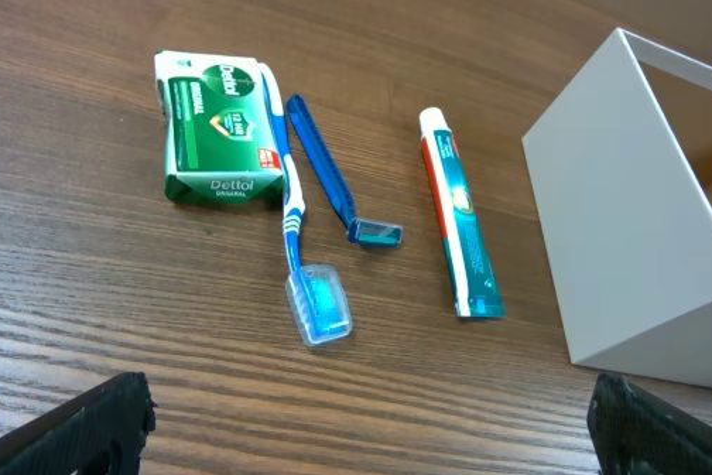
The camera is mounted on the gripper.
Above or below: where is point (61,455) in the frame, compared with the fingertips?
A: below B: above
A

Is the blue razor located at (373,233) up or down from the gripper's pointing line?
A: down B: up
A

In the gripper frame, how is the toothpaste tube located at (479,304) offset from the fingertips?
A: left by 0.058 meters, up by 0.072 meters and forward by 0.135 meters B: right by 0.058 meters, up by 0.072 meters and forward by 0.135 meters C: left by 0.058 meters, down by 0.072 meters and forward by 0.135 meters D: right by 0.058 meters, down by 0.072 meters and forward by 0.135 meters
D

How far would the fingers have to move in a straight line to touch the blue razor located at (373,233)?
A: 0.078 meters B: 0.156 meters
B

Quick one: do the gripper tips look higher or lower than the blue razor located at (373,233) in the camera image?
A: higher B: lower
B

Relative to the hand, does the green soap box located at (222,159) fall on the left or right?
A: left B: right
A

